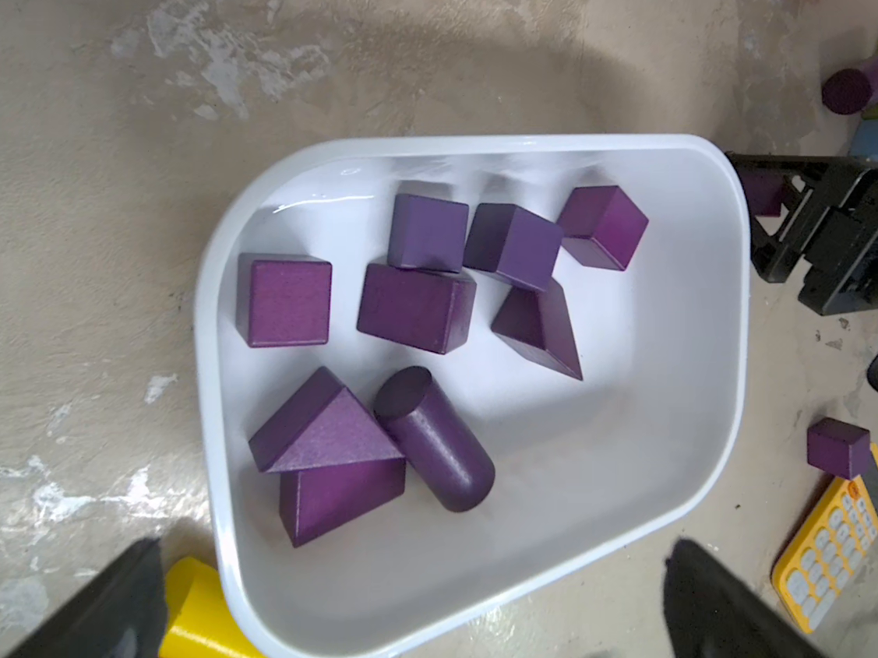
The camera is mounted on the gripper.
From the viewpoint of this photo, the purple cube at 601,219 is 0.247 m away.
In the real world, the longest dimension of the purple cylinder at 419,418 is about 0.064 m.
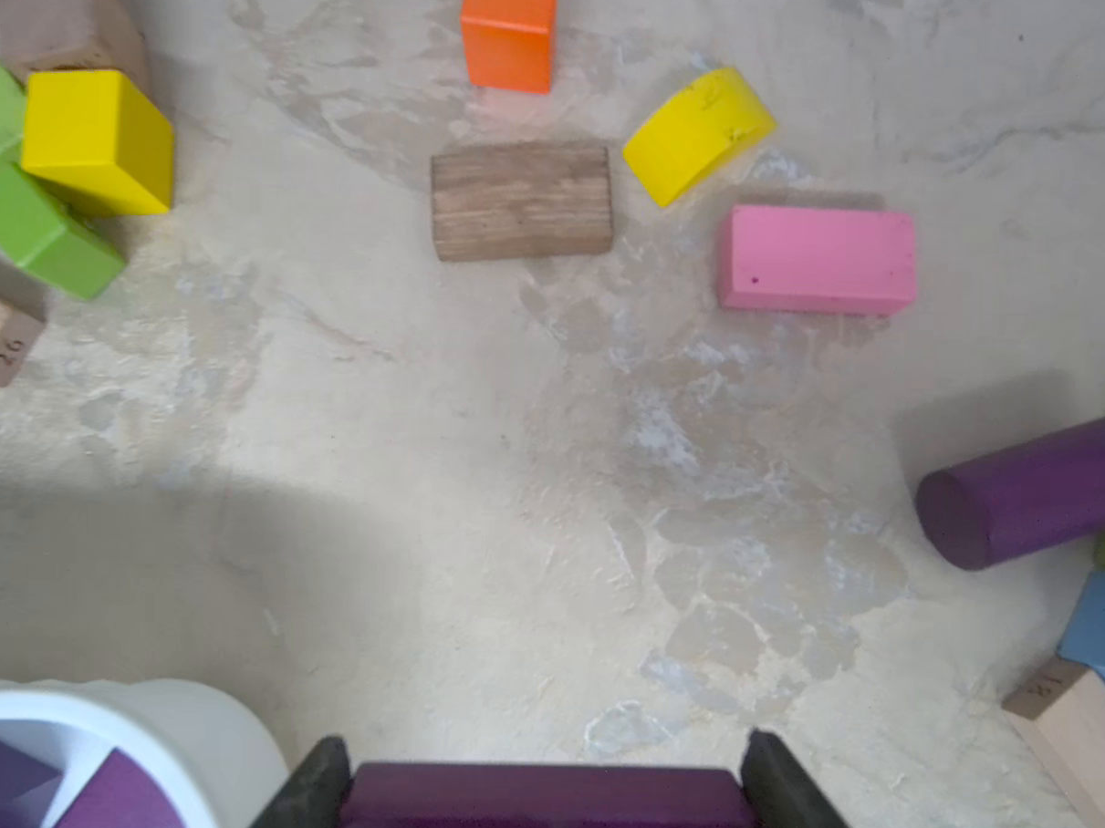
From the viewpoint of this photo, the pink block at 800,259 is 0.201 m away.
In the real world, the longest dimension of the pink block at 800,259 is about 0.063 m.
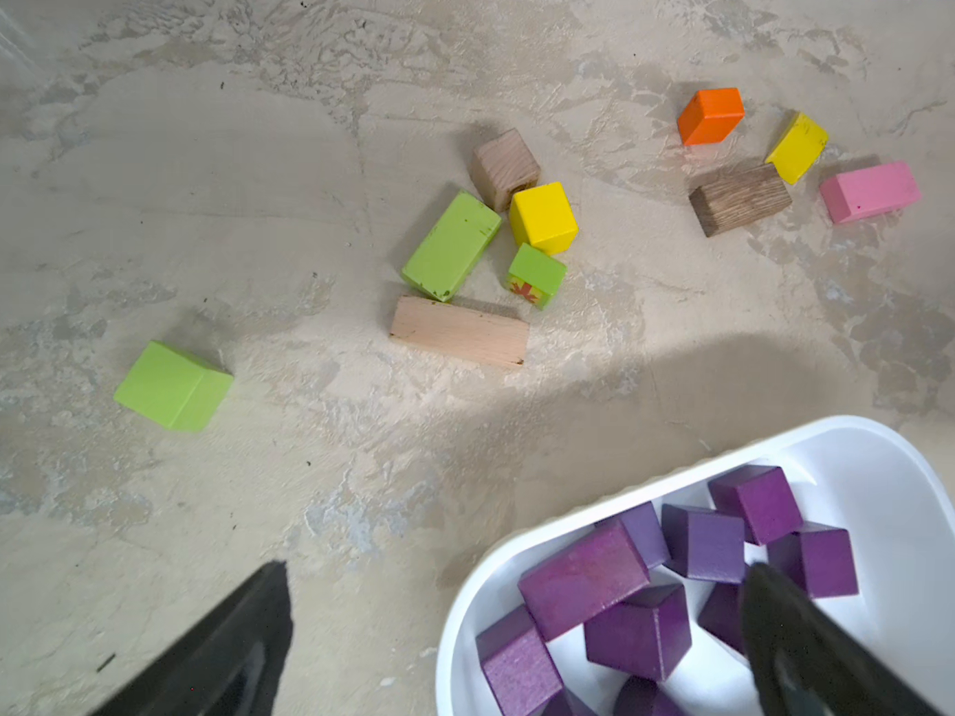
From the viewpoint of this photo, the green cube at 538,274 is 0.252 m away.
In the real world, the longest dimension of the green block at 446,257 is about 0.060 m.
